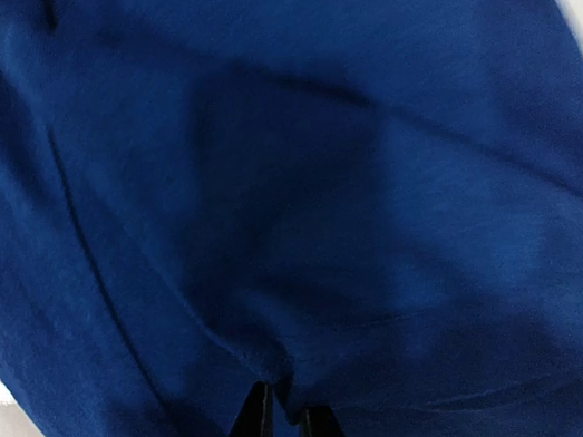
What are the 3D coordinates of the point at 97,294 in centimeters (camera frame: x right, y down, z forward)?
(-5.9, 2.4, 10.4)

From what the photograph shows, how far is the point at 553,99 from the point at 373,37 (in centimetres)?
5.1

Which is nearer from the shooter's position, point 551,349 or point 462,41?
point 462,41

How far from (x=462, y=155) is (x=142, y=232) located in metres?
0.084

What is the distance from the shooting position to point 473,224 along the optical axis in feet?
0.291

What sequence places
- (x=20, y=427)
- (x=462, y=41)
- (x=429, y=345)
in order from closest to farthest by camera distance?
1. (x=462, y=41)
2. (x=429, y=345)
3. (x=20, y=427)

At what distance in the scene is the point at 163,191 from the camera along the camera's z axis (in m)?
0.093

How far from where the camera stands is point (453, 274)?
9.2cm

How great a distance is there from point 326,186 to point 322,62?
2.9 cm

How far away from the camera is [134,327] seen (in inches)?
4.12

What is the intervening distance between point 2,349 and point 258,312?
106 mm

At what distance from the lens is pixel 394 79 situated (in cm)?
8.0

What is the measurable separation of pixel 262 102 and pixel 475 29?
0.054 m

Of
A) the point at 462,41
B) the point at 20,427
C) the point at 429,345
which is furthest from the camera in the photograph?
the point at 20,427

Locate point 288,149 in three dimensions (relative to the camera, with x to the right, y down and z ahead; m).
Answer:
(-0.001, -0.016, 0.088)

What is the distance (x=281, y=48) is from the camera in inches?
3.21

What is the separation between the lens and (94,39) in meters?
0.085

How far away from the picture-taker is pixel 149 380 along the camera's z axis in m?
0.109

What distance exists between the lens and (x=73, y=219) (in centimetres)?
10.0

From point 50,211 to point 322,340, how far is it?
88 mm

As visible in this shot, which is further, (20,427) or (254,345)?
(20,427)

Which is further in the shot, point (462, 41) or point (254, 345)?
point (254, 345)

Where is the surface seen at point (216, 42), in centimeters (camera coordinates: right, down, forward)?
(-1.8, -4.2, 8.3)
